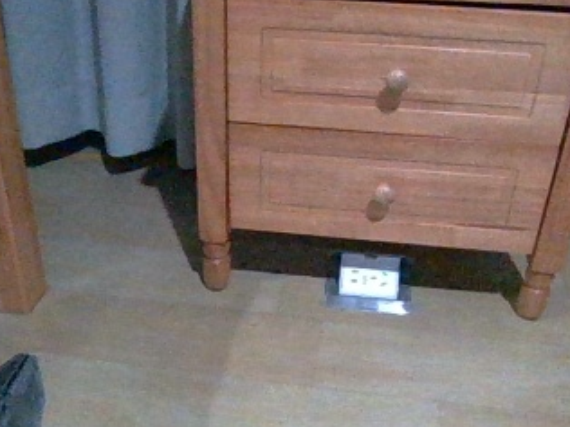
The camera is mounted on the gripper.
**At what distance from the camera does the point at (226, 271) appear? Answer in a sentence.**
The depth of the point at (226, 271) is 97.9 centimetres.

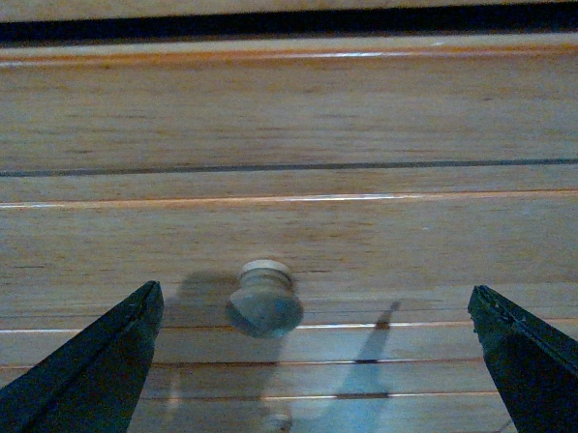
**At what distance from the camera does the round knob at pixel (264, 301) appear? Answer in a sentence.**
The depth of the round knob at pixel (264, 301) is 11.6 centimetres.

